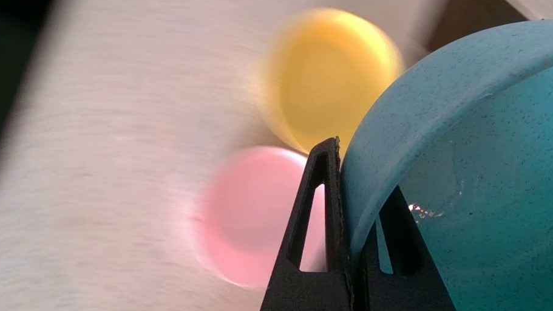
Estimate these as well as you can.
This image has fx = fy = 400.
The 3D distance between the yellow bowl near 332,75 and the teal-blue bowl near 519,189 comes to 24 centimeters.
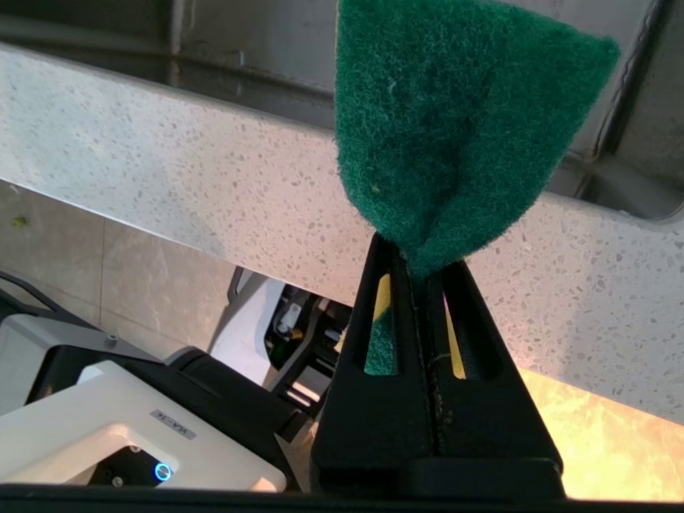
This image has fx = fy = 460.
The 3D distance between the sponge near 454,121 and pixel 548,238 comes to 18 centimeters.
